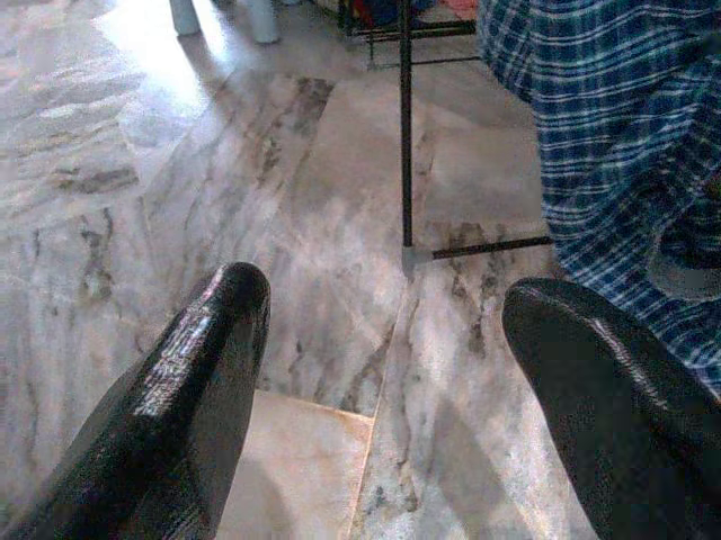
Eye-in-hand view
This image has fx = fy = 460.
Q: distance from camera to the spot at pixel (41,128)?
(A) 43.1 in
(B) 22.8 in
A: A
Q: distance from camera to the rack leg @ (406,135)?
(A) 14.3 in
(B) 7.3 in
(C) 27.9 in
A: C
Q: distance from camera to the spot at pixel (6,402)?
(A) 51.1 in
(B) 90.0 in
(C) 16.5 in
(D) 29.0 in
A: D
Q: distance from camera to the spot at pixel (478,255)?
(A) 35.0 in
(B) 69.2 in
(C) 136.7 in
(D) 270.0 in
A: A
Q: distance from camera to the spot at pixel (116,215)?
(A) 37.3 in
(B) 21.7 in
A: A
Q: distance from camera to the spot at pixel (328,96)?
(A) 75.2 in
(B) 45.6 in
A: B
